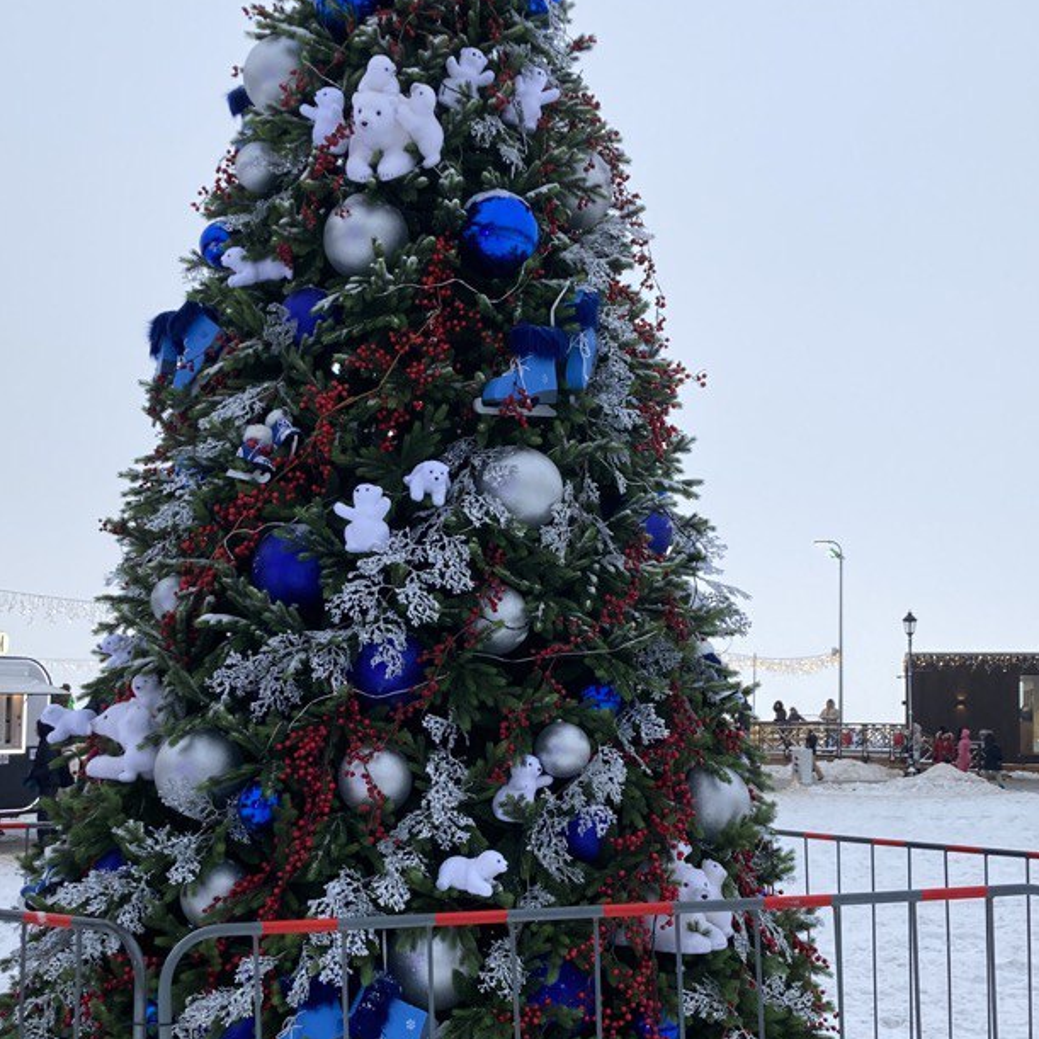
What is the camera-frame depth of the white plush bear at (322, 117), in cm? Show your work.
Edges: (322, 87), (322, 147)
True size across the line of sight ≈ 18.8 cm
Size in pixels = 147 - 87 = 60 px
Focal length ≈ 1410 px
Distance = focal length × true size / size in pixels = 1410 × 18.8 / 60 = 441.8 cm
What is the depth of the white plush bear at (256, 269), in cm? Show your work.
Edges: (222, 266), (290, 267)
True size across the line of sight ≈ 21.9 cm
Size in pixels = √((290 - 222)² + (267 - 266)²) = 68 px
Distance = focal length × true size / size in pixels = 1410 × 21.9 / 68 = 454.1 cm
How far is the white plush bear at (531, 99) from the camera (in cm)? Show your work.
Edges: (548, 71), (507, 124)
True size across the line of sight ≈ 21.4 cm
Size in pixels = √((548 - 507)² + (124 - 71)²) = 67 px
Distance = focal length × true size / size in pixels = 1410 × 21.4 / 67 = 450.4 cm
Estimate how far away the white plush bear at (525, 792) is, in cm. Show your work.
Edges: (540, 760), (496, 817)
True size across the line of sight ≈ 21.0 cm
Size in pixels = √((540 - 496)² + (817 - 760)²) = 72 px
Distance = focal length × true size / size in pixels = 1410 × 21.0 / 72 = 411.2 cm
